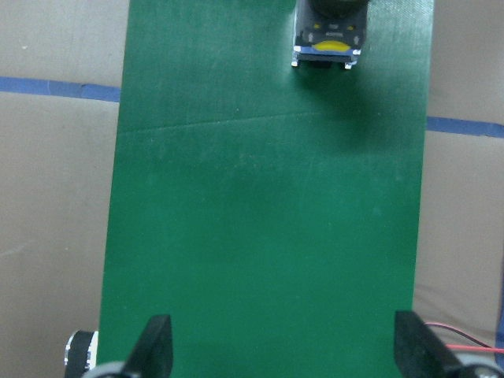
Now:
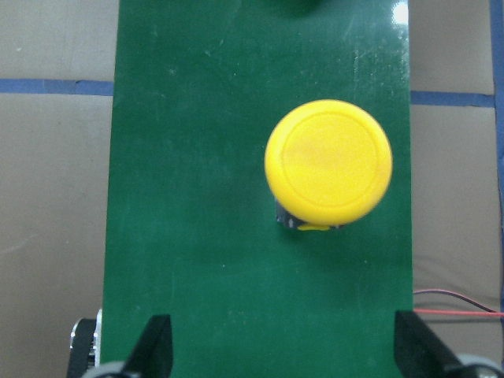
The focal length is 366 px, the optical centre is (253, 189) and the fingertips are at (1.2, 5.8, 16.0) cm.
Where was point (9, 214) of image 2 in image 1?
[8, 217]
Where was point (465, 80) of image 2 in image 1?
[481, 109]
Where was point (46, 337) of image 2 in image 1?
[42, 343]
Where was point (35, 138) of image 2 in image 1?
[38, 141]
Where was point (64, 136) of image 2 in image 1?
[68, 141]
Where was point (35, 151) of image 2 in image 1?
[36, 154]
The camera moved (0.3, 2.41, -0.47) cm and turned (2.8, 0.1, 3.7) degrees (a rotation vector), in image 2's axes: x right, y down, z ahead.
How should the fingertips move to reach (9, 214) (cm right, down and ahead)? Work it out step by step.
Same point in image 1: (8, 217)
Lens distortion: small
Corrected for the turn = (8, 217) rotated by (-2.8, -0.1, -3.7) degrees = (9, 251)
Disparity in y = 251 - 214 = 37 px
Pixels from centre = 251 - 189 = 62 px
Depth = (focal length · move down - pixels from centre · move ahead) / disparity = (366 · 2.41 - 62 · (-0.47)) / 37 = (882.06 - (-29.14)) / 37 = 911.2 / 37 = 24.6 cm
Right of the camera = (x - centre x) · depth / focal length = (9 - 253) · 24.6 / 366 = -16.4 cm
Down from the camera = (y - centre y) · depth / focal length = (214 - 189) · 24.6 / 366 = 1.7 cm
Offset = (right, down, depth) - fingertips = (-16.4, 1.7, 24.6) - (1.2, 5.8, 16.0) = (-17.6, -4.1, 8.6) cm
Between the fingers? no
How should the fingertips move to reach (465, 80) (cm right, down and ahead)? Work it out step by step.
Same point in image 1: (481, 109)
Lens distortion: small
Corrected for the turn = (481, 109) rotated by (-2.8, -0.1, -3.7) degrees = (473, 113)
Disparity in y = 113 - 80 = 33 px
Pixels from centre = 113 - 189 = -76 px
Depth = (focal length · move down - pixels from centre · move ahead) / disparity = (366 · 2.41 - (-76) · (-0.47)) / 33 = (882.06 - 35.72) / 33 = 846.34 / 33 = 25.6 cm
Right of the camera = (x - centre x) · depth / focal length = (465 - 253) · 25.6 / 366 = 14.8 cm
Down from the camera = (y - centre y) · depth / focal length = (80 - 189) · 25.6 / 366 = -7.6 cm
Offset = (right, down, depth) - fingertips = (14.8, -7.6, 25.6) - (1.2, 5.8, 16.0) = (13.6, -13.4, 9.6) cm
Between the fingers? no
